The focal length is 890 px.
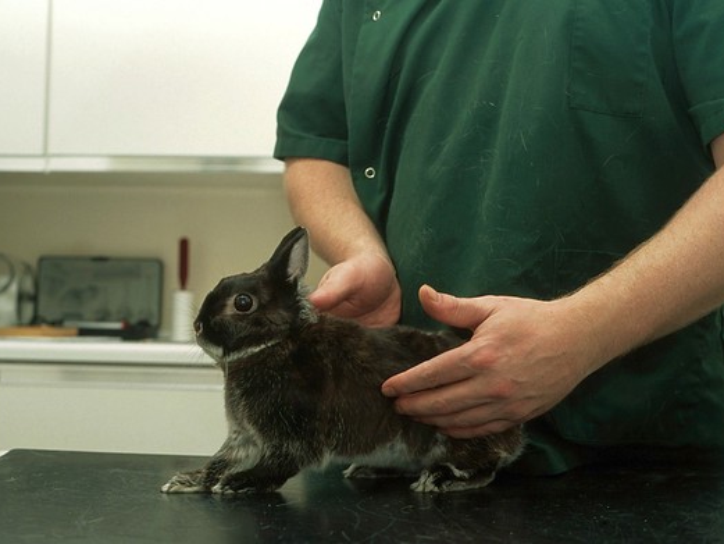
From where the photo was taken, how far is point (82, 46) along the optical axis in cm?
245

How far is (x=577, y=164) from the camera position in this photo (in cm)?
99

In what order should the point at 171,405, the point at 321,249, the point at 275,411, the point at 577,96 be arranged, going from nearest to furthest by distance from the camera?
the point at 275,411 < the point at 577,96 < the point at 321,249 < the point at 171,405

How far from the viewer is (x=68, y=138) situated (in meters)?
2.46

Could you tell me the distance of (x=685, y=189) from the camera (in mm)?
1009

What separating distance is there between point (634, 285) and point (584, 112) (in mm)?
240

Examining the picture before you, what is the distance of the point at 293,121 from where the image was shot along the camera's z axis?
1267 mm

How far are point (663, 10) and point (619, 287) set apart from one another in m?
0.35

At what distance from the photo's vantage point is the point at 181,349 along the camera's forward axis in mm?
2060

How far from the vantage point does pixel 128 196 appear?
278 cm

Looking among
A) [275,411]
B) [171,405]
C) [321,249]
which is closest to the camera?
[275,411]

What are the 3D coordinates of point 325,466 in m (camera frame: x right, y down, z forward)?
(-0.04, 0.19, 0.87)

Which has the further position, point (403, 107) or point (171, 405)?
point (171, 405)

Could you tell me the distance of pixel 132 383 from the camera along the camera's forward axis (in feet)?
6.79

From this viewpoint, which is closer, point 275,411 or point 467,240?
point 275,411

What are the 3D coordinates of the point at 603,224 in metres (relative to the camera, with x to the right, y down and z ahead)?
(0.27, -0.05, 0.99)

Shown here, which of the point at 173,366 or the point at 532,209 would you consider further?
the point at 173,366

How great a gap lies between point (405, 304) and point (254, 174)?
1497mm

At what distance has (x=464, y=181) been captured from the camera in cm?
105

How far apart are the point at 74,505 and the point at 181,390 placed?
129 centimetres

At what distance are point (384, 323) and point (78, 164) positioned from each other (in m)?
1.63

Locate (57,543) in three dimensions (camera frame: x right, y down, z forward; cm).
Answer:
(-22, 20, 64)

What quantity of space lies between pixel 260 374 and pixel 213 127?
1.68 metres
